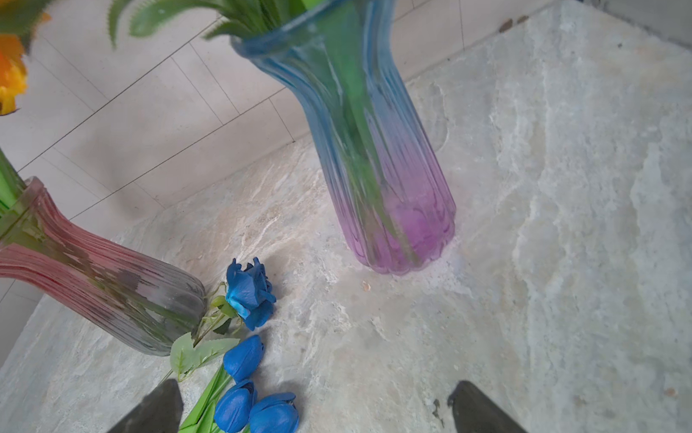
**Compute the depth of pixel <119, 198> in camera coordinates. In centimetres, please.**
about 54.5 centimetres

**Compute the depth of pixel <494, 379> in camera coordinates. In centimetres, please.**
about 21.8 centimetres

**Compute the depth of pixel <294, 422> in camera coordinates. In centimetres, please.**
about 23.2 centimetres

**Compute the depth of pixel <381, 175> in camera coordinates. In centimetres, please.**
about 21.8 centimetres

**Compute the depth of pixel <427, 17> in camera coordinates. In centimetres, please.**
about 45.3 centimetres

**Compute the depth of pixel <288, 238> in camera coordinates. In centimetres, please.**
about 38.7 centimetres

